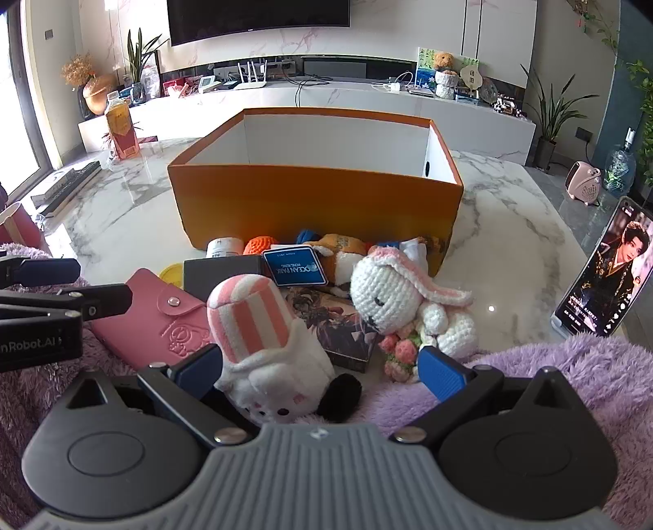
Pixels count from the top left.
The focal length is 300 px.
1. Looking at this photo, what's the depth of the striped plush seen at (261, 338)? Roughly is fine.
18 centimetres
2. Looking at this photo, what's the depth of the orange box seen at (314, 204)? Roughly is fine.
29 centimetres
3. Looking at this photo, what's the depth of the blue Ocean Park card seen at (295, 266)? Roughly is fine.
27 centimetres
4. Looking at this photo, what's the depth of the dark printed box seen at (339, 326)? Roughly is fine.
26 centimetres
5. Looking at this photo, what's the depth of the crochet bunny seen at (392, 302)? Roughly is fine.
21 centimetres
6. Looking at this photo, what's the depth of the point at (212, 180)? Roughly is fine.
29 centimetres
